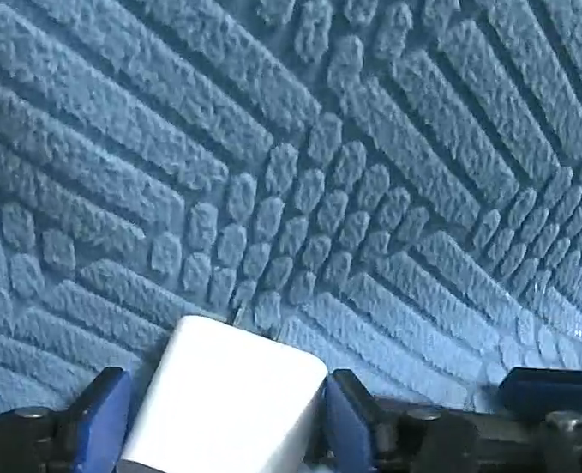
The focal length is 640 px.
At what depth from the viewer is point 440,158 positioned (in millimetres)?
150

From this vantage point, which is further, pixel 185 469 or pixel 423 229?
pixel 423 229

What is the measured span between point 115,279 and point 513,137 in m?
0.10

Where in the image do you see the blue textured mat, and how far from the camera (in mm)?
[231, 39], 110 mm

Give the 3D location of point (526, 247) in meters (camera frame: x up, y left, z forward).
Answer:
(-0.003, -0.073, 0.190)

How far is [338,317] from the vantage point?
0.19 m

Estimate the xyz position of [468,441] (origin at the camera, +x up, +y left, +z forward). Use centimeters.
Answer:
(-3.1, -2.8, 9.3)

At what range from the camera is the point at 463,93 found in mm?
136

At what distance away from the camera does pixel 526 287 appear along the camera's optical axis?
20.6 centimetres

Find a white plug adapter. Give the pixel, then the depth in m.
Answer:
(226,438), 0.145 m

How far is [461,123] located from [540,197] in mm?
47

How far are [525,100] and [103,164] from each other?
9.6 cm

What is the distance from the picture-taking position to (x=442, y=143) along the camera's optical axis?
146 mm

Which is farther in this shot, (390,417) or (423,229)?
(423,229)

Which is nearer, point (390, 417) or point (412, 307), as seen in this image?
point (390, 417)

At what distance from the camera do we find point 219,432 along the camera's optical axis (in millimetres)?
145

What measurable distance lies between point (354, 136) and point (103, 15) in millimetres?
62

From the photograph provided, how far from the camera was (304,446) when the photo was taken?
0.490ft

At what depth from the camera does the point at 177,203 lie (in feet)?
0.45
